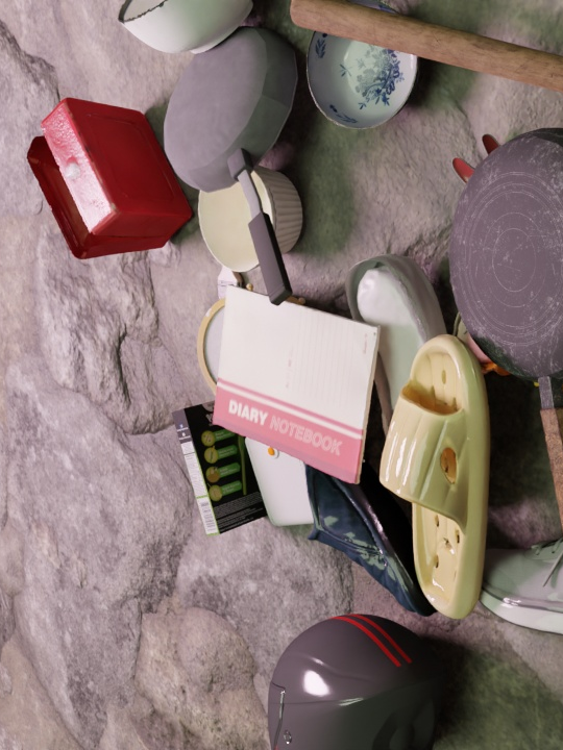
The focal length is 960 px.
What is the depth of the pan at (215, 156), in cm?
91.9
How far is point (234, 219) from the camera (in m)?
0.976
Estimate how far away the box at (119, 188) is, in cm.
109.9
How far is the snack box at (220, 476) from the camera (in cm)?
111.1
